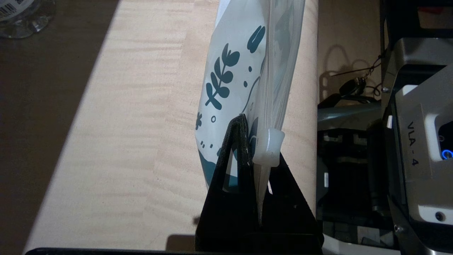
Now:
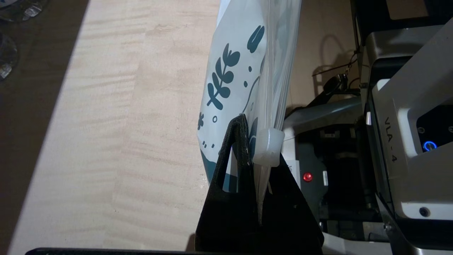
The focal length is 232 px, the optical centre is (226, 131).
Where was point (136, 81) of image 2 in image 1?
[184, 50]
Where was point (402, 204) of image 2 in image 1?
[419, 206]
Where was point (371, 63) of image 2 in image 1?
[398, 68]
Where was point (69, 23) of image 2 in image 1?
out of view
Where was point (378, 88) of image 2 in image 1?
[404, 93]
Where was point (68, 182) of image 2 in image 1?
[107, 145]
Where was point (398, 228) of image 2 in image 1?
[411, 230]
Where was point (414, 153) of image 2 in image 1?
[439, 158]
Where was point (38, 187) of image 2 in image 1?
[74, 146]
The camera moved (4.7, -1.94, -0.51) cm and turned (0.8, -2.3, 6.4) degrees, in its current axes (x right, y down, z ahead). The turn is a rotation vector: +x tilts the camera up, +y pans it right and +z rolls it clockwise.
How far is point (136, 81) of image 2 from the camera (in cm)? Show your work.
Same point in image 1: (184, 50)
Lens distortion: small
With the camera's turn undone = (184, 50) rotated by (-0.8, 2.3, -6.4) degrees = (185, 59)
Disparity in x = 185 - 136 = 49 px
Pixels from centre = 185 - 226 = -41 px
Depth = (focal length * move right - pixels from centre * move ahead) / disparity = (232 * 4.7 - (-41) * (-0.51)) / 49 = (1090.4 - 20.91) / 49 = 1069.49 / 49 = 21.8 cm
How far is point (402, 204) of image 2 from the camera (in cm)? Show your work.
Same point in image 1: (419, 206)
Lens distortion: small
With the camera's turn undone = (419, 206) rotated by (-0.8, 2.3, -6.4) degrees = (444, 189)
Disparity in x = 444 - 402 = 42 px
Pixels from centre = 444 - 226 = 218 px
Depth = (focal length * move right - pixels from centre * move ahead) / disparity = (232 * 4.7 - 218 * (-0.51)) / 42 = (1090.4 - (-111.18)) / 42 = 1201.58 / 42 = 28.6 cm
